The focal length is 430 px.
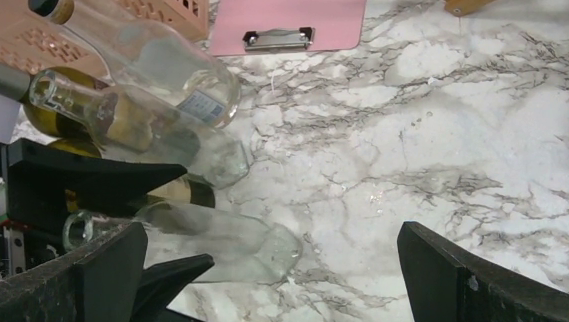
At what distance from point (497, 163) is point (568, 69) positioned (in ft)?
0.352

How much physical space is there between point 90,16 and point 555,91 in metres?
0.436

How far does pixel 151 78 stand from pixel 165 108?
4.3 centimetres

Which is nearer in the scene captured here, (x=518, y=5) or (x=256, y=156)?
(x=518, y=5)

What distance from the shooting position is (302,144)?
509 millimetres

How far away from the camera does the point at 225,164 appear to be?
52.9 cm

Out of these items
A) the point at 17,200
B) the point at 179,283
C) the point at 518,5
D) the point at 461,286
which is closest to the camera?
the point at 461,286

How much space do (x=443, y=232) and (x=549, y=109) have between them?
0.150 m

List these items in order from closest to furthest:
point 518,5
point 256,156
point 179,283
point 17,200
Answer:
point 17,200 → point 179,283 → point 518,5 → point 256,156

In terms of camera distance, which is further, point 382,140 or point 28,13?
point 28,13

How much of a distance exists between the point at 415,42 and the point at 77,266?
1.470 feet

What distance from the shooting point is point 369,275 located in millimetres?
438

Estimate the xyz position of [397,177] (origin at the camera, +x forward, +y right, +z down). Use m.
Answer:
(0.449, 0.117, 0.017)

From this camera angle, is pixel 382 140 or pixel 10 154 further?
pixel 382 140

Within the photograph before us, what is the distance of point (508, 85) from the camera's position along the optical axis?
0.421m

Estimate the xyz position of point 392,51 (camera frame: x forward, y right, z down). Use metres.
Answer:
(0.485, 0.120, -0.121)

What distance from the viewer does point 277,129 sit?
531 millimetres

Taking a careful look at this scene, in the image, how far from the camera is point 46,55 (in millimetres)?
639

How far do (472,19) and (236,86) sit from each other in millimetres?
283

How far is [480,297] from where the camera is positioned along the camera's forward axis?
8.6cm

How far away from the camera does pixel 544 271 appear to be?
0.370m

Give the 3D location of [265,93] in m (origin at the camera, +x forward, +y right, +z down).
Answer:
(0.551, -0.024, -0.085)

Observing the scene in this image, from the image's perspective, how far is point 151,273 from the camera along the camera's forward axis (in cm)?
29.0
